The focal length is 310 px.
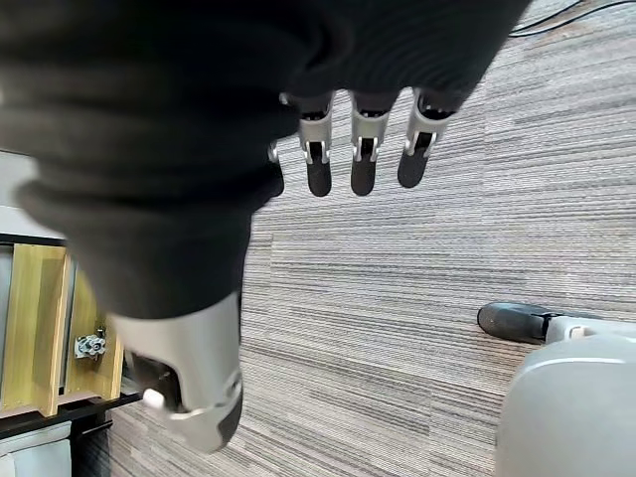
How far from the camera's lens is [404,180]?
185 mm

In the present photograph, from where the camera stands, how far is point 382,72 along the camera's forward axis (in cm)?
6.7

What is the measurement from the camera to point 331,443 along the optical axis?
0.681 meters

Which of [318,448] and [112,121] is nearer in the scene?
[112,121]

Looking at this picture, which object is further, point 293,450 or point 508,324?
point 293,450

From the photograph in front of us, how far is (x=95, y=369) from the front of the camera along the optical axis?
1069 millimetres

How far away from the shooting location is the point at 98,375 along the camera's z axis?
1060 millimetres

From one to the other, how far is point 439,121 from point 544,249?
1.684 feet

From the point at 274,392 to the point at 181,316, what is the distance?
78.7 cm

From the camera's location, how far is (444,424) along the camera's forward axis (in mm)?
566

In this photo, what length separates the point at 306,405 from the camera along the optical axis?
72.3cm

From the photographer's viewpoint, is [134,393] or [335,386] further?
[134,393]

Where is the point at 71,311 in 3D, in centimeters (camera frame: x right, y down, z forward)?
(-74.1, 18.6, 100.6)

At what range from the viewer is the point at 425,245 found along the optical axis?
0.606m

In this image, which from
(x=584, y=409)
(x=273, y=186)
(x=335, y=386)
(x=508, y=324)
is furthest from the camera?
(x=335, y=386)

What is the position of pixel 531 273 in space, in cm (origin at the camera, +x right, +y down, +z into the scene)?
(37.7, 3.3, 51.6)

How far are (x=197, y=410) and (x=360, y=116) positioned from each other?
4.65 inches

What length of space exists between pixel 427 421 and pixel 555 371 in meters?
0.497

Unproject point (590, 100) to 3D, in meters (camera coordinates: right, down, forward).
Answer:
(0.462, -0.245, 0.494)

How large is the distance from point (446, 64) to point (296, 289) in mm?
709

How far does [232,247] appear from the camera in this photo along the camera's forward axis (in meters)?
0.064

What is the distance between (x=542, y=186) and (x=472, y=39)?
0.587 metres

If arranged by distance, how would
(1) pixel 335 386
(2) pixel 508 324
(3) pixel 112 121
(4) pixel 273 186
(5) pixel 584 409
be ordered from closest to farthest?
(3) pixel 112 121 → (4) pixel 273 186 → (5) pixel 584 409 → (2) pixel 508 324 → (1) pixel 335 386
